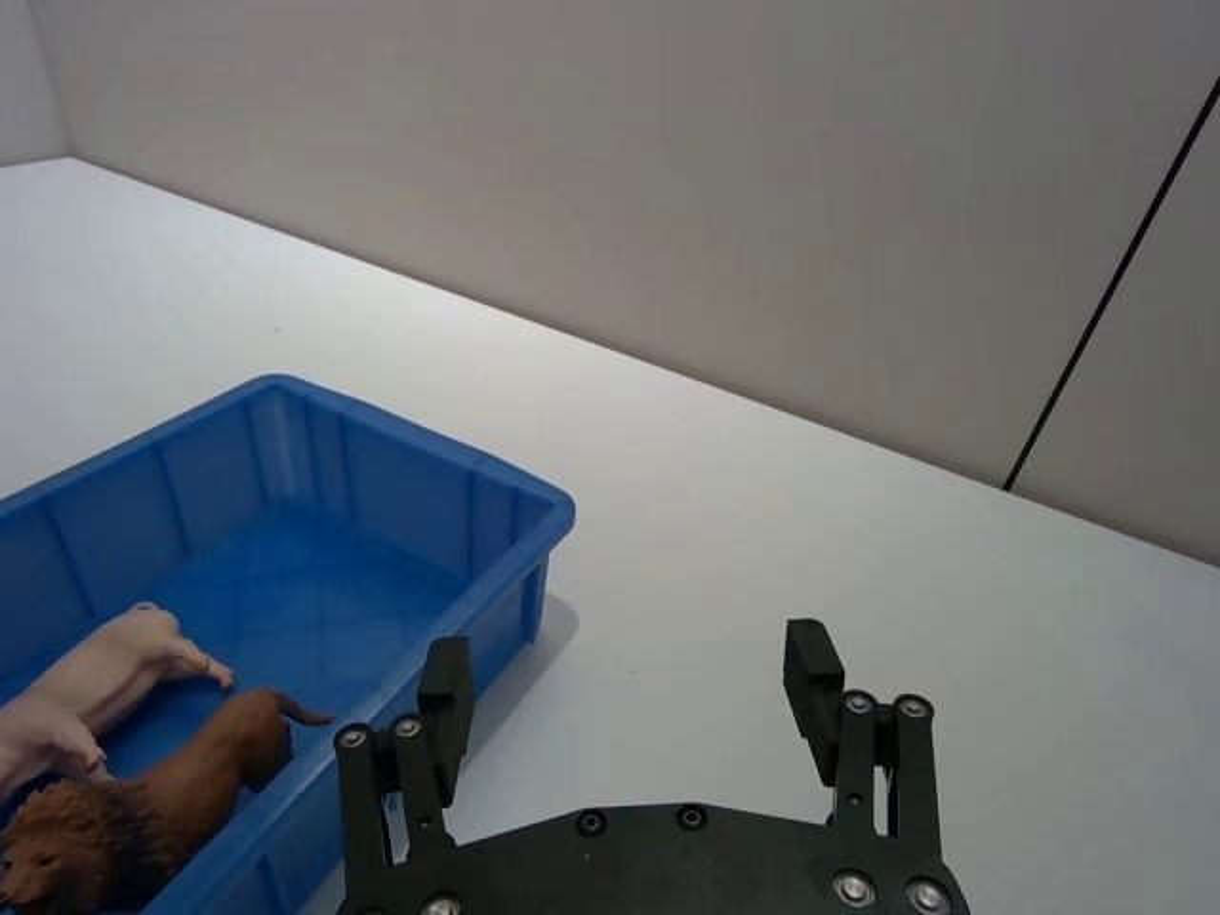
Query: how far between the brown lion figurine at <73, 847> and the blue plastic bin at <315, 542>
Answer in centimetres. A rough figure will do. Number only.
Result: 19
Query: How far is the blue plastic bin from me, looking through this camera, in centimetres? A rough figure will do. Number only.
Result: 37
